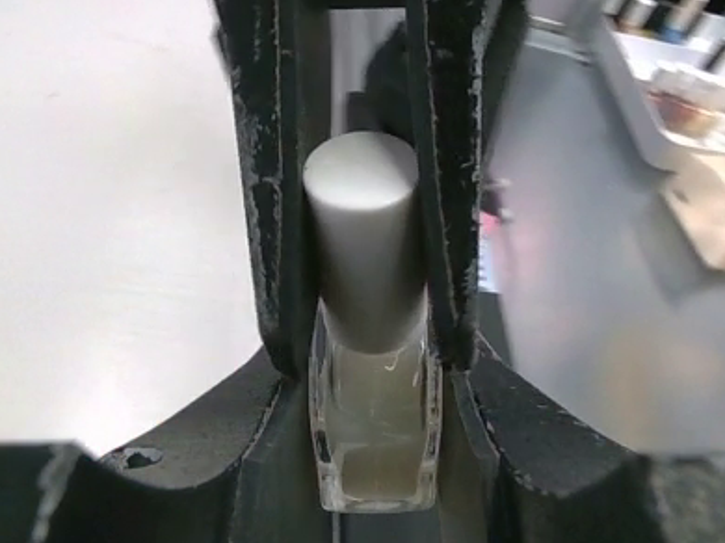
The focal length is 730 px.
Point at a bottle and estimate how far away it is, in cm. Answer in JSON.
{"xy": [372, 367], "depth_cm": 10.5}
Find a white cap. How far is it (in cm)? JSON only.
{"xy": [359, 175], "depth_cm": 9.2}
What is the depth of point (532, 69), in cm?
77.9
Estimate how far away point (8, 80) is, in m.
0.54
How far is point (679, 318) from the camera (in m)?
0.61
